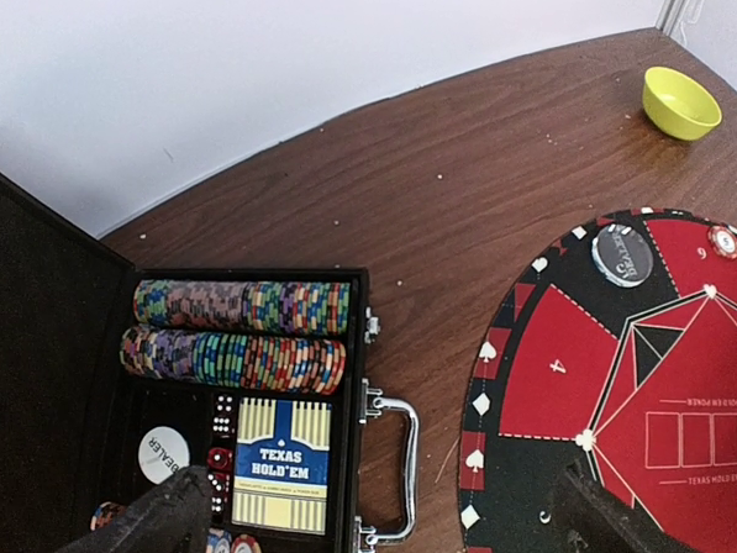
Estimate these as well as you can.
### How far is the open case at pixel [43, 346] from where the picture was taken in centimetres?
24.1

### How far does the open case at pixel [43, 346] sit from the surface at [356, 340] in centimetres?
23.7

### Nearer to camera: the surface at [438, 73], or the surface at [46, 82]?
surface at [46, 82]

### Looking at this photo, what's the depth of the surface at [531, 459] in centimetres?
26.6

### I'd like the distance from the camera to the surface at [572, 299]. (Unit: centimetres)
32.1

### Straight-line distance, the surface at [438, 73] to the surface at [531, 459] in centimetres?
43.3

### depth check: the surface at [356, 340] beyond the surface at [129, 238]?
no

